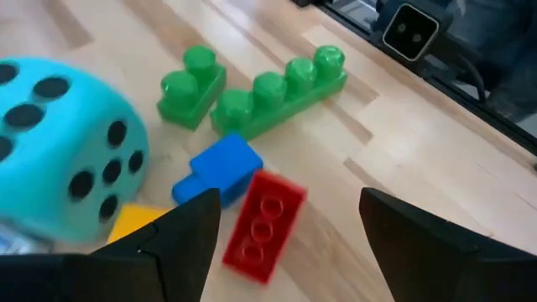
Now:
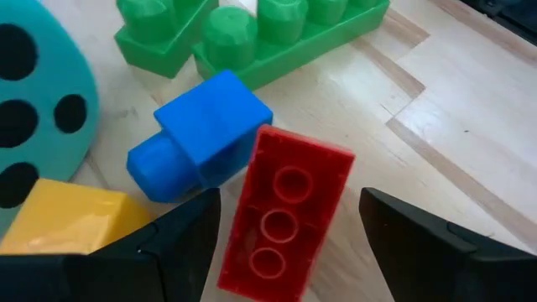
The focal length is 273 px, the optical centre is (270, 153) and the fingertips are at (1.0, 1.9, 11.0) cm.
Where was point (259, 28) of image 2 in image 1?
[254, 101]
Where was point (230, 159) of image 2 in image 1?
[236, 190]
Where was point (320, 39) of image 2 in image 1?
[297, 103]
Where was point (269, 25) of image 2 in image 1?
[261, 98]
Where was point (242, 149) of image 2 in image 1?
[244, 184]
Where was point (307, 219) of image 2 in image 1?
[278, 228]
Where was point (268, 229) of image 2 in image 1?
[255, 234]
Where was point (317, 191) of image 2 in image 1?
[284, 212]
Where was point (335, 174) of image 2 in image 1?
[295, 202]
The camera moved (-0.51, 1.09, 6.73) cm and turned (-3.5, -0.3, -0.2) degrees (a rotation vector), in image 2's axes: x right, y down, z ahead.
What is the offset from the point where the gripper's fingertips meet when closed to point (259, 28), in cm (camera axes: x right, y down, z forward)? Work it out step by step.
Same point in image 1: (254, 101)
Lens distortion: small
With the camera's turn undone = (254, 101) rotated by (3.5, 0.3, 0.2) degrees = (255, 83)
Parallax in y = 83 - 28 = 55 px
Pixels from centre = 83 - 153 = -70 px
Depth = (focal length · move down - pixels from centre · move ahead) / parallax = (273 · 1.09 - (-70) · 6.73) / 55 = (297.57 - (-471.1)) / 55 = 768.67 / 55 = 14.0 cm
Right of the camera = (x - centre x) · depth / focal length = (259 - 270) · 14.0 / 273 = -0.6 cm
Down from the camera = (y - centre y) · depth / focal length = (28 - 153) · 14.0 / 273 = -6.4 cm
From the fingertips = (right, down, depth) - fingertips = (-0.6, -6.4, 14.0) - (1.0, 1.9, 11.0) = (-1.6, -8.3, 3.0) cm
Would the fingertips close on that exact spot? no
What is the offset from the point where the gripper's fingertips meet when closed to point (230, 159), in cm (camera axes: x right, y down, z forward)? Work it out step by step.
Same point in image 1: (236, 190)
Lens distortion: small
With the camera's turn undone = (236, 190) rotated by (3.5, 0.3, 0.2) degrees = (238, 173)
Parallax in y = 173 - 159 = 14 px
Pixels from centre = 173 - 153 = 20 px
Depth = (focal length · move down - pixels from centre · move ahead) / parallax = (273 · 1.09 - 20 · 6.73) / 14 = (297.57 - 134.6) / 14 = 162.97 / 14 = 11.6 cm
Right of the camera = (x - centre x) · depth / focal length = (230 - 270) · 11.6 / 273 = -1.7 cm
Down from the camera = (y - centre y) · depth / focal length = (159 - 153) · 11.6 / 273 = 0.3 cm
From the fingertips = (right, down, depth) - fingertips = (-1.7, 0.3, 11.6) - (1.0, 1.9, 11.0) = (-2.7, -1.6, 0.6) cm
Would the fingertips close on that exact spot? maybe
